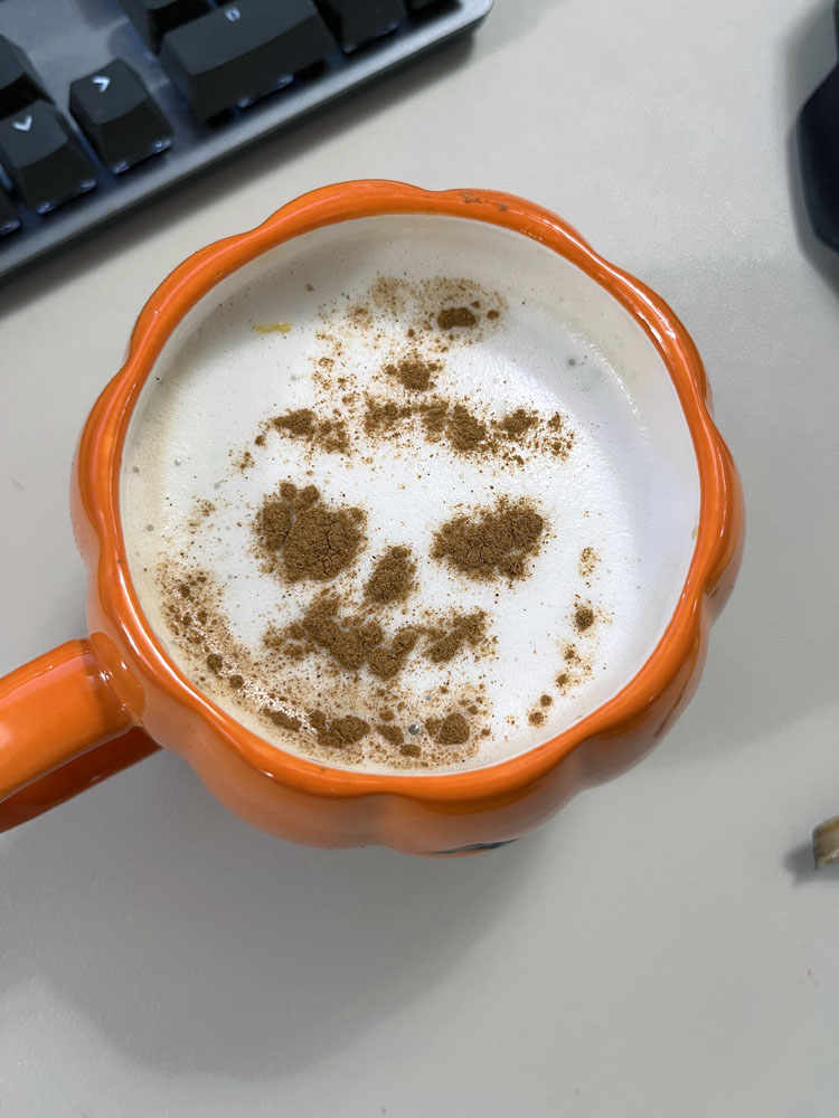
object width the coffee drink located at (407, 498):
4 in
